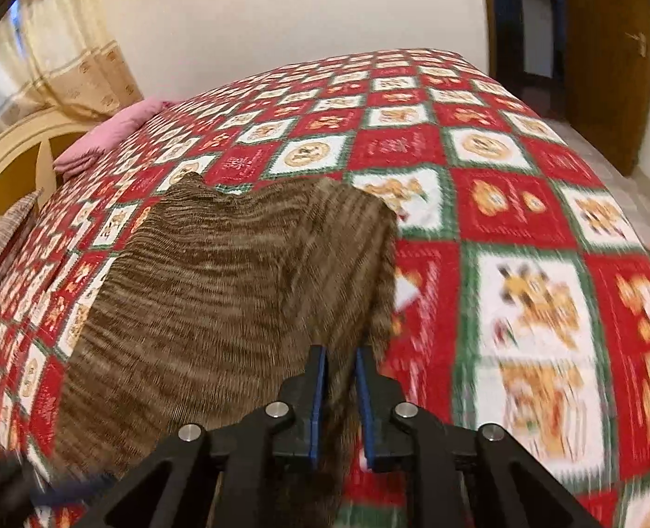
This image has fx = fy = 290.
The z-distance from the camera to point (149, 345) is 13.6 cm.
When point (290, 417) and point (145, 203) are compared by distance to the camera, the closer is point (290, 417).
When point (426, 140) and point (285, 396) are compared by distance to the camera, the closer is point (285, 396).
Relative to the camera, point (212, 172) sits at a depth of 32.9 cm.
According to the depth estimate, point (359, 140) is 29.6 cm from the camera.
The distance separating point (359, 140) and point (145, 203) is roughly 29.6 cm.
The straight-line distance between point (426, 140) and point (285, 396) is 28.3 cm.
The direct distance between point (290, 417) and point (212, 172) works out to 33.1 cm.
